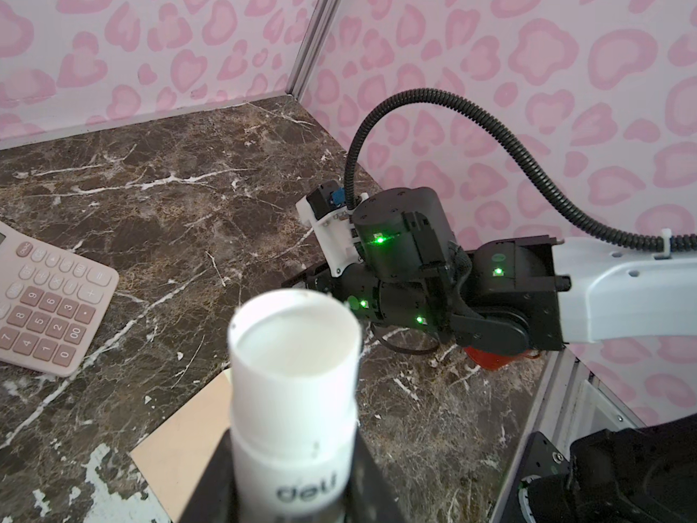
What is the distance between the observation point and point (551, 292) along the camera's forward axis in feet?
0.89

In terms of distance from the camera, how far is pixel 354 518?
0.240 ft

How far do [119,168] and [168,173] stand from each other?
0.07 meters

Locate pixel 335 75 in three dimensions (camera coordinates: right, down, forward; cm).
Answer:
(-3.3, -38.5, 78.2)

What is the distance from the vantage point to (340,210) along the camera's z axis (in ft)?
1.26

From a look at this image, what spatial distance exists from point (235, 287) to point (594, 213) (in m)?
0.58

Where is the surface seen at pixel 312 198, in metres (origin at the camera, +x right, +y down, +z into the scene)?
(-0.042, -0.064, 0.388)

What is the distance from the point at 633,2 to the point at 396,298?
51.1 cm

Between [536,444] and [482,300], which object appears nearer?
[482,300]

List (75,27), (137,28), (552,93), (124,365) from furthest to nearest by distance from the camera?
(552,93)
(137,28)
(75,27)
(124,365)

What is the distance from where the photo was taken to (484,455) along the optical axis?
0.52m

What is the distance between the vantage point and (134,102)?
0.54 metres

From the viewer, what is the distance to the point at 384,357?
1.718 ft

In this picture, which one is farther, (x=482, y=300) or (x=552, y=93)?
(x=552, y=93)

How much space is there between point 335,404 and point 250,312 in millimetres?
21

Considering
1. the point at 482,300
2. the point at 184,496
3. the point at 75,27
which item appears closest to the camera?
the point at 482,300

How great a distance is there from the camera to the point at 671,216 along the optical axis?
23.52 inches

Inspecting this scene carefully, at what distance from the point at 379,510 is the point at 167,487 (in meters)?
0.34

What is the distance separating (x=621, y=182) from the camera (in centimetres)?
61.2

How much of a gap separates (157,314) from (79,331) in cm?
8.1

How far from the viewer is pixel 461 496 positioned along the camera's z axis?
471 mm

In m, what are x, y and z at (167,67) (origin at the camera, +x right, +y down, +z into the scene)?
(-0.301, -0.301, 0.540)

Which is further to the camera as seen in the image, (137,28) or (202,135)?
(202,135)
